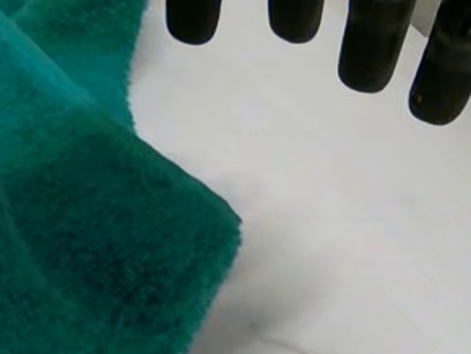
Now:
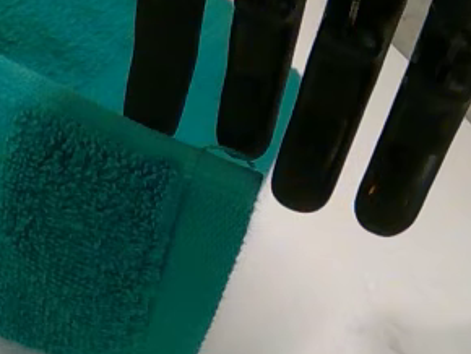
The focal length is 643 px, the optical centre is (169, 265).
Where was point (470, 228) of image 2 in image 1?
out of view
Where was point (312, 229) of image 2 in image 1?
out of view
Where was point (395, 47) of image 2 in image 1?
out of view
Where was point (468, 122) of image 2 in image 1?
out of view
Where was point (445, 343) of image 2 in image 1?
out of view
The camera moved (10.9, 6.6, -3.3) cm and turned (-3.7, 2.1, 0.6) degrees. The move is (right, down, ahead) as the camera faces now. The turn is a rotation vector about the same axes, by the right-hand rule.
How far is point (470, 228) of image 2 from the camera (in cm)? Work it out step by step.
Same point in image 1: out of view, so can't triangulate
Estimated depth ~ 46.6 cm
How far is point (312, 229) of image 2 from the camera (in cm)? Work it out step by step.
Same point in image 1: out of view, so can't triangulate
Estimated depth ~ 35.1 cm
